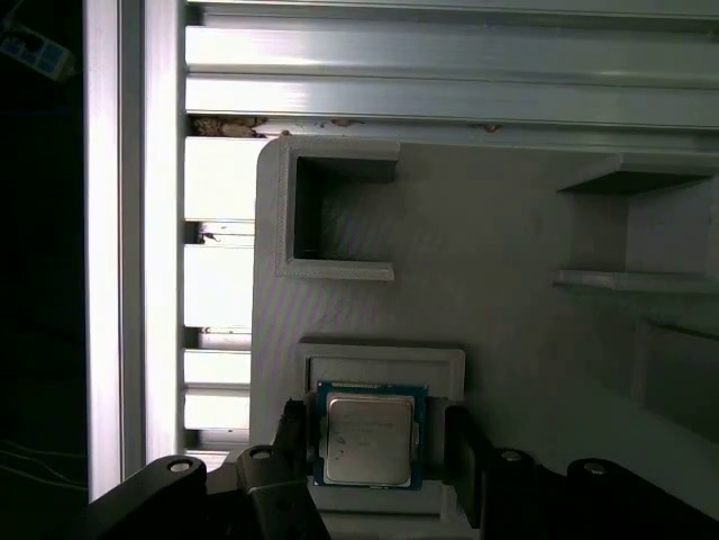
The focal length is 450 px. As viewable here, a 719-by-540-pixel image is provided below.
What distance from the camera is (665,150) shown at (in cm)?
16.7

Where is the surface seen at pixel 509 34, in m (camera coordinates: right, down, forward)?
(0.057, -0.091, 0.164)

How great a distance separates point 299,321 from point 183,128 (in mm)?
84

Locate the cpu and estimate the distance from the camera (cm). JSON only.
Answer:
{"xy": [367, 440], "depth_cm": 15.0}

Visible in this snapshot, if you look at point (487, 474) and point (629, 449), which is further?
point (629, 449)

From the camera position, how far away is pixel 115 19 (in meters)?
0.16

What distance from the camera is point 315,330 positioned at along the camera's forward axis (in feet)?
0.53

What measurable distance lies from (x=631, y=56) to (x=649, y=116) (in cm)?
2.3

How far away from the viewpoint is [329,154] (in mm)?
123

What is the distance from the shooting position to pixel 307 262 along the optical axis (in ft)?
0.40

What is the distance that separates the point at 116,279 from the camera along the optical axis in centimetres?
16.7

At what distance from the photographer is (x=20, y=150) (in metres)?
0.98

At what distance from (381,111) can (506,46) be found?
0.05 meters

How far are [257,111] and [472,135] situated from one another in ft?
0.27

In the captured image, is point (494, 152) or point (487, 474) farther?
point (494, 152)

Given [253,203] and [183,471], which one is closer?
[183,471]

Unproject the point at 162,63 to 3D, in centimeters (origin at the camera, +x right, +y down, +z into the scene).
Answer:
(-7.2, -8.0, 16.3)

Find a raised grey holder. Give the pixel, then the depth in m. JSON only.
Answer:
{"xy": [382, 358], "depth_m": 0.152}

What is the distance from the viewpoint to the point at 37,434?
1029mm
